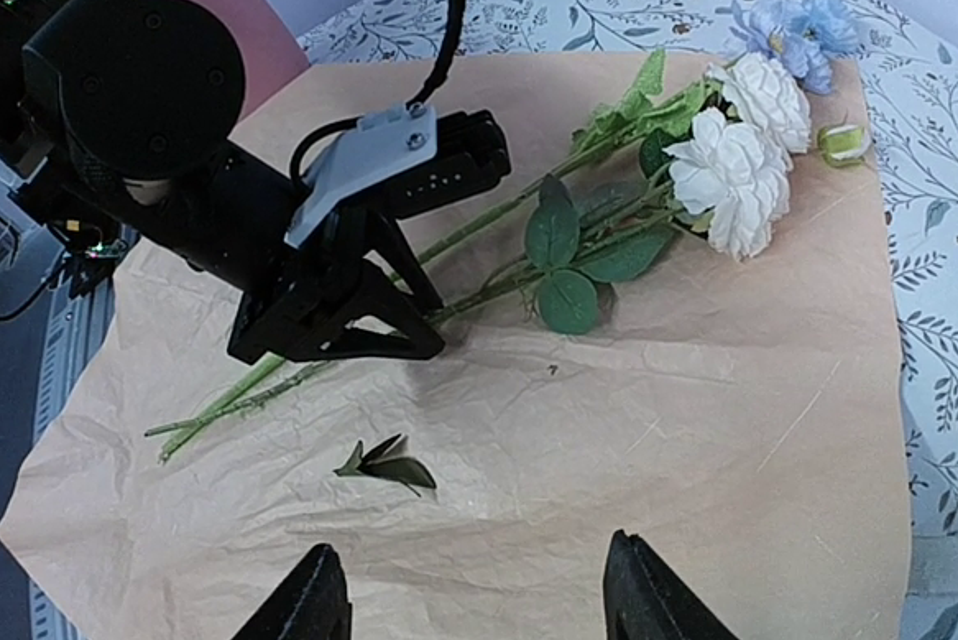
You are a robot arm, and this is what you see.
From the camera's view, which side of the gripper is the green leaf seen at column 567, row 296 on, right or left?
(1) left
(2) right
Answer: (2) right
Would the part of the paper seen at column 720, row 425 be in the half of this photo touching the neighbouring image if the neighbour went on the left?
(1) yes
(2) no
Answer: (2) no
